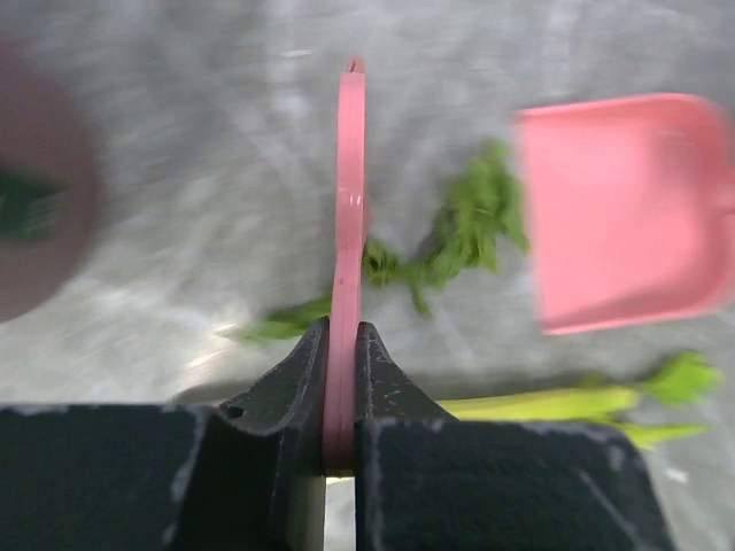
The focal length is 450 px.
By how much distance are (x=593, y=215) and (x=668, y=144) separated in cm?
7.6

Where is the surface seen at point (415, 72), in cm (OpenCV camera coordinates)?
(3.1, -13.0, 28.2)

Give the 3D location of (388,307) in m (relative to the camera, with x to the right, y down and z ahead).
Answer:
(0.014, 0.018, 0.281)

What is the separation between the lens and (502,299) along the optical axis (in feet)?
0.964

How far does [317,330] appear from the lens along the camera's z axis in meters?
0.127

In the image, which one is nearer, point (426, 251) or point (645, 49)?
point (426, 251)

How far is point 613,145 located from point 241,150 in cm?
24.7

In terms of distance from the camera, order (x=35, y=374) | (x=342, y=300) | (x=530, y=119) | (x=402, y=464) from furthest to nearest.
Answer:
(x=530, y=119)
(x=35, y=374)
(x=342, y=300)
(x=402, y=464)

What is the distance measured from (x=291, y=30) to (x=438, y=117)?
0.104 metres

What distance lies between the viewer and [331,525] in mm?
92

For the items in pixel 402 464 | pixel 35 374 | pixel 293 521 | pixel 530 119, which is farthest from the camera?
pixel 530 119

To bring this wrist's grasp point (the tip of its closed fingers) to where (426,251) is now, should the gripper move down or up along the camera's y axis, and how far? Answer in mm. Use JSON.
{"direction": "up", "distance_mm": 34}

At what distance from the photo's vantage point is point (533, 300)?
0.297 m

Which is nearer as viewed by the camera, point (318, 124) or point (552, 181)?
point (318, 124)

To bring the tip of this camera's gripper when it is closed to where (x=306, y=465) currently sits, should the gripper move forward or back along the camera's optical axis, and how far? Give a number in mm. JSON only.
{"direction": "back", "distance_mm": 90}

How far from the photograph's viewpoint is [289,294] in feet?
0.888

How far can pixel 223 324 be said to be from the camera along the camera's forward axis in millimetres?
264

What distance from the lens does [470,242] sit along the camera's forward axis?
0.914 feet

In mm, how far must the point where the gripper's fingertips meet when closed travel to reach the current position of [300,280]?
128

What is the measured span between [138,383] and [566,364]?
27.0 cm

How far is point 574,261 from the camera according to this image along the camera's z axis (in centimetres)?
30.2

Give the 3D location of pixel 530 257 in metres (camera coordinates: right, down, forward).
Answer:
(0.108, -0.014, 0.297)

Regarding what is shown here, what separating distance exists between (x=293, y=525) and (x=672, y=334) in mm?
338

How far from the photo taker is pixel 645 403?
31.3cm

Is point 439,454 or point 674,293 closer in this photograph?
point 439,454

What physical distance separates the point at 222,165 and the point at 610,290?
26.6cm

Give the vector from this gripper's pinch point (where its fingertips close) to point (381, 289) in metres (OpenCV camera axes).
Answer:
(0.016, -0.011, 0.131)
